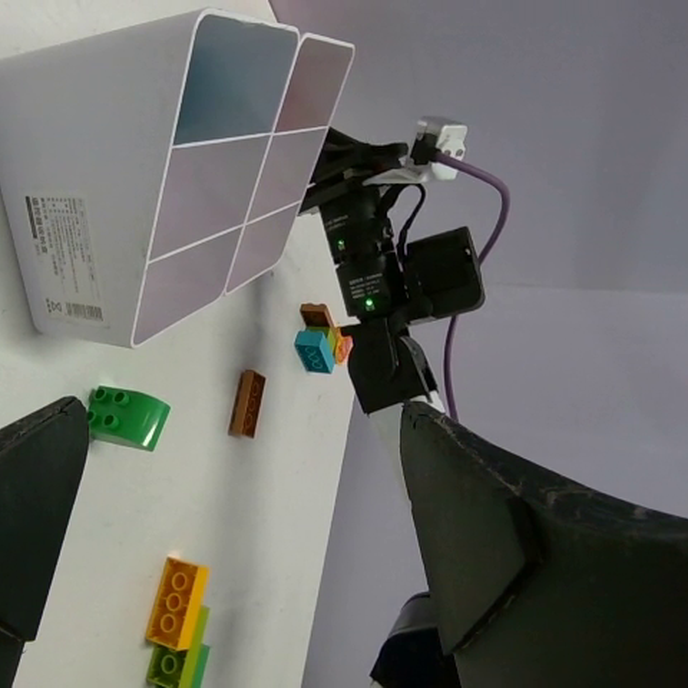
<question>With a horizontal ruler's zero at the left edge of the photo, which has the smaller reading, the brown lego seen at column 245, row 414 or the green lego seen at column 123, row 416?</question>
<answer>the green lego</answer>
<question>Panning which way, left or right, would carry the green lego seen at column 123, row 416 out of view before it ever reaches the centre?</question>
<answer>right</answer>
<question>Adding atmospheric haze in post, where far objects fade toward gray, which of the green lego seen at column 123, row 416 or the brown lego seen at column 245, row 414 would fade more toward gray?</question>
<answer>the brown lego</answer>
<question>Assuming identical actual sizes, which would cover fewer pixels: the brown lego seen at column 245, row 414 or the green lego seen at column 123, row 416?</question>
<answer>the brown lego</answer>
